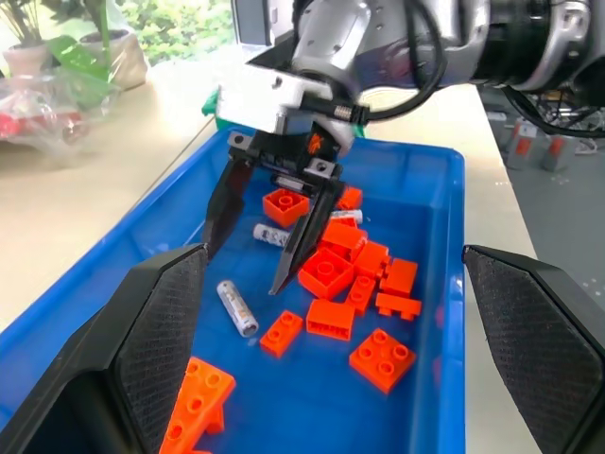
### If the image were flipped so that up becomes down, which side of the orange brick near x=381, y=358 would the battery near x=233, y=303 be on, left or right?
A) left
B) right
A

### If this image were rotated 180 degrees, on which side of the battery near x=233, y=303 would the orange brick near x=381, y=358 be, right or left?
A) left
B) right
A

